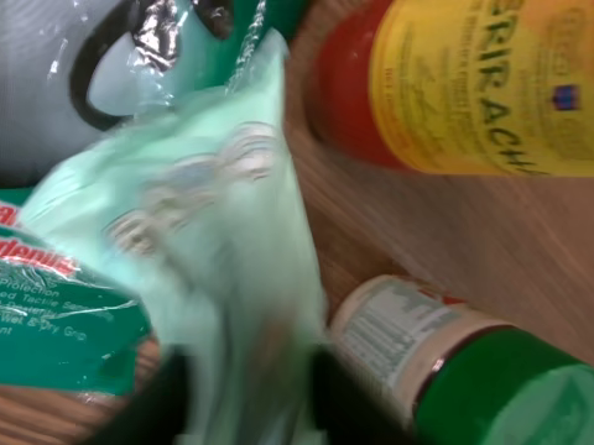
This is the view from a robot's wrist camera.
(1) Does a band rising from the image's bottom edge touch the green round lid before it touches the bottle @ column 467, row 87?
Solution: Yes
(2) Going to the green round lid and then back again, does the gripper move leftward first, in the camera's view?
Solution: No
